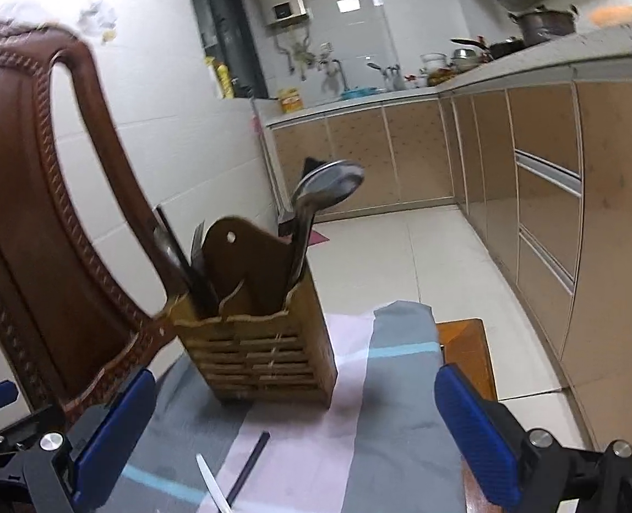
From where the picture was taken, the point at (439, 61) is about 178.5 centimetres away.
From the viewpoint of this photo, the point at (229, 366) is 33.8 centimetres away.
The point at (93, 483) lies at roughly 5.7 centimetres from the camera.
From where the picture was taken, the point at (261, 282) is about 34.7 centimetres away.
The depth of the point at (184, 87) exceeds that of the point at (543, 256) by 46.9 centimetres.
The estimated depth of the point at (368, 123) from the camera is 205.2 centimetres.
